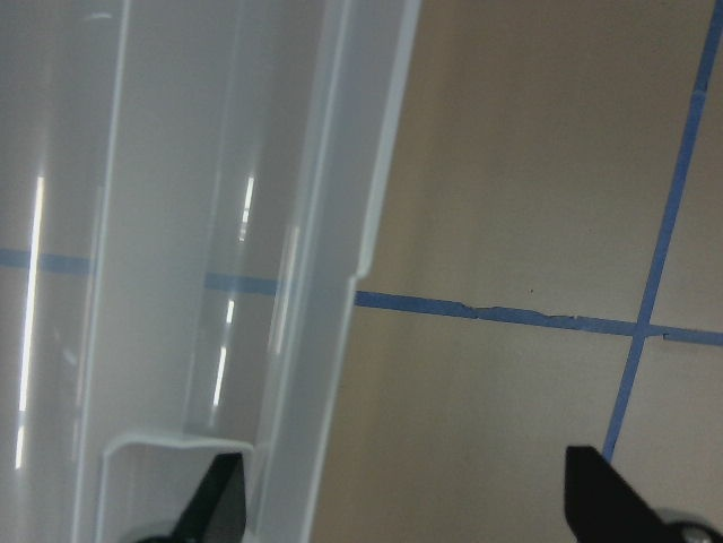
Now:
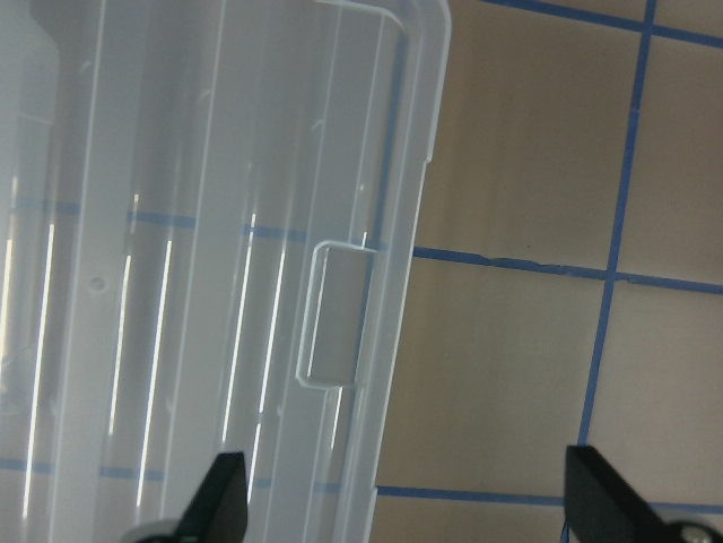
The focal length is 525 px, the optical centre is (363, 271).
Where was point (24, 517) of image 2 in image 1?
out of view
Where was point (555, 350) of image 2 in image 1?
[558, 428]
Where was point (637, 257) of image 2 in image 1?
[680, 307]
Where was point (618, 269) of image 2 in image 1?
[653, 322]
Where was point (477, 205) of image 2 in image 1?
[460, 232]
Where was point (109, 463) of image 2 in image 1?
out of view
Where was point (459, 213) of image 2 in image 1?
[433, 243]
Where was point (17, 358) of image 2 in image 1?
out of view
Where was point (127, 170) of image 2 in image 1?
out of view
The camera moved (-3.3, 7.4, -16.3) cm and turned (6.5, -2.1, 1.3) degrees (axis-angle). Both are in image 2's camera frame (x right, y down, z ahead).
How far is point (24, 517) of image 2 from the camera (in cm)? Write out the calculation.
Same point in image 1: out of view, so can't triangulate
Depth: about 47.5 cm
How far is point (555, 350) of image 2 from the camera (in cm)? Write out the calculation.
Same point in image 1: (558, 428)
Lens distortion: small
Corrected for the turn = (558, 428) rotated by (-6.5, 2.1, -1.3) degrees = (593, 493)
Disparity in y = 493 - 350 = 143 px
Pixels from centre = 493 - 271 = 222 px
Depth = (focal length * move down - pixels from centre * move ahead) / disparity = (525 * 7.4 - 222 * (-16.3)) / 143 = (3885 - (-3618.6)) / 143 = 7503.6 / 143 = 52.5 cm
